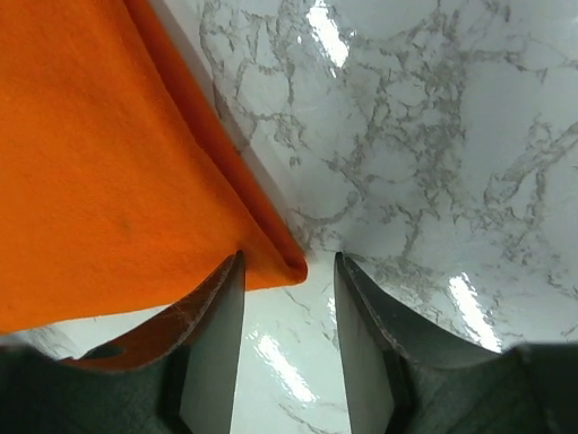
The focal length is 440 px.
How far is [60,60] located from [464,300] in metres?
0.142

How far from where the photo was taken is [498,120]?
0.105 metres

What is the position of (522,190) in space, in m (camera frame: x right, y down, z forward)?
(0.060, -0.007, 0.113)

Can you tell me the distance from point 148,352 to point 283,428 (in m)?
0.186

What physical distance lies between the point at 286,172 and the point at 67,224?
0.312 feet

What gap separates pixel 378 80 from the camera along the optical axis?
111mm

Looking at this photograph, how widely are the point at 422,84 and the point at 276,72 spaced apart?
0.039 m

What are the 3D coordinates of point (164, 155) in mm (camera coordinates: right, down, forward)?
(-38, -19, 134)

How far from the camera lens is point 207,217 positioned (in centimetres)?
14.4

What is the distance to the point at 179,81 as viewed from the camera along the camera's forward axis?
0.129m

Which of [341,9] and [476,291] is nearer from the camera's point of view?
[341,9]

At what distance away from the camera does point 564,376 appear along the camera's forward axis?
1.28 inches

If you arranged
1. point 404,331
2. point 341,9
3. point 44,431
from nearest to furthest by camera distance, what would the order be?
point 44,431 → point 404,331 → point 341,9

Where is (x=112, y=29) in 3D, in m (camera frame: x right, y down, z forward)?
(-0.047, -0.050, 0.116)

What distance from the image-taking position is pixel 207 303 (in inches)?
3.98

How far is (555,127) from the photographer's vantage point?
0.332ft

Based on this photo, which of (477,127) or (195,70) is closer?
(477,127)

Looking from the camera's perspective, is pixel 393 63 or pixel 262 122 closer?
pixel 393 63

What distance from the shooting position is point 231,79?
126 mm

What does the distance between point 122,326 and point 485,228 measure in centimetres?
19.0

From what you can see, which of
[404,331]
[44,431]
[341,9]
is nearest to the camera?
[44,431]

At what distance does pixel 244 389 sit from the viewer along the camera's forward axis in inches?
8.91

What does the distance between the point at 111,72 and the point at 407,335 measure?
10.3cm
